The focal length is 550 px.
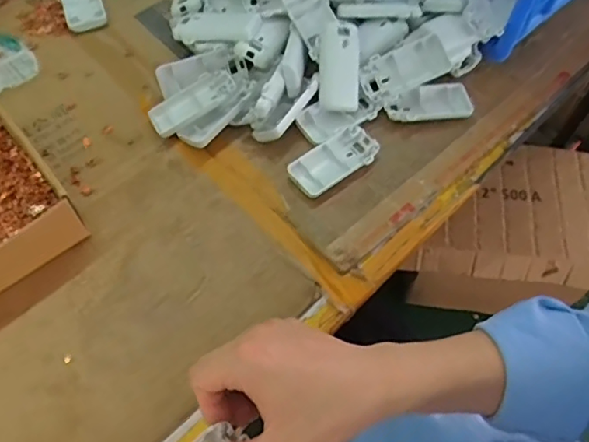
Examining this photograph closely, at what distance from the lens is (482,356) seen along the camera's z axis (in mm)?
358

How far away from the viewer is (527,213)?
1.043 m

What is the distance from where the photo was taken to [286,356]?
1.085 feet

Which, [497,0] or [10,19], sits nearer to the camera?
[497,0]

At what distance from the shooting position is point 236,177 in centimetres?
54.8

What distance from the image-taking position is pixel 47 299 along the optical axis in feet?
1.600

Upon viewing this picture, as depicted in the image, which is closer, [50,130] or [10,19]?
[50,130]

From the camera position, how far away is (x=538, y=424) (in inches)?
15.14

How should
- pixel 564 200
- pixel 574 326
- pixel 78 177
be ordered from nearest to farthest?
1. pixel 574 326
2. pixel 78 177
3. pixel 564 200

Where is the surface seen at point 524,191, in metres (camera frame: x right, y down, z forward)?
(0.443, -0.056, 1.058)

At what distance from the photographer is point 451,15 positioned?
0.593 meters

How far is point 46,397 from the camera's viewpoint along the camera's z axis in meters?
0.456

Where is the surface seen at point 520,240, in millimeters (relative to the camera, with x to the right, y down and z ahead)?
(422, 36, 1025)

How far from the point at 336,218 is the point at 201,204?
0.132m

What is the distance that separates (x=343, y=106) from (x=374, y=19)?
0.332ft

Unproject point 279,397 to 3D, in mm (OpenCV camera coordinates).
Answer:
(-9, 103, 320)

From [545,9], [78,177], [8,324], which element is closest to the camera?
[8,324]

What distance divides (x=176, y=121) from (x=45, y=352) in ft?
0.856

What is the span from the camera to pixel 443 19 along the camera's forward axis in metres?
0.604

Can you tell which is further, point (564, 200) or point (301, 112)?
point (564, 200)

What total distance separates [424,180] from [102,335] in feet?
1.116

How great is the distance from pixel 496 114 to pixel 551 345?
0.311m

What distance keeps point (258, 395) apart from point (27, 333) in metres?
0.260
